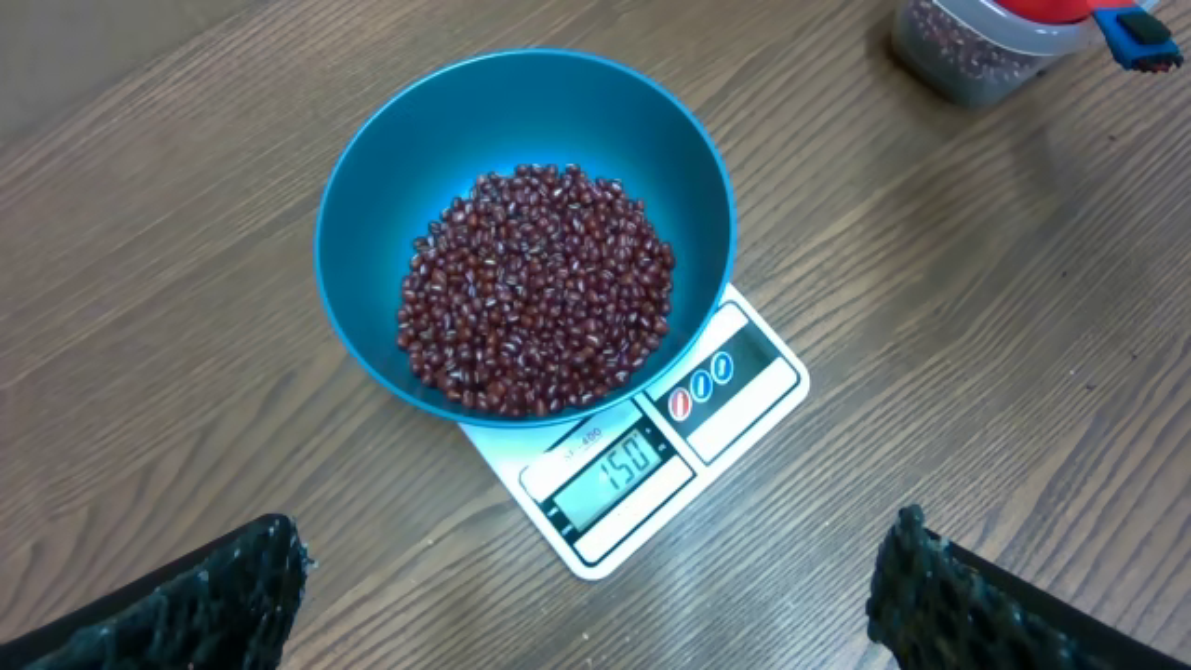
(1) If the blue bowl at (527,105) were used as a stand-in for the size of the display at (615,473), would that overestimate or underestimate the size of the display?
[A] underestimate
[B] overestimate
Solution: [B] overestimate
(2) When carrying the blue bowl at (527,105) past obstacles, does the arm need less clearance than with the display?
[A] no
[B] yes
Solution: [A] no
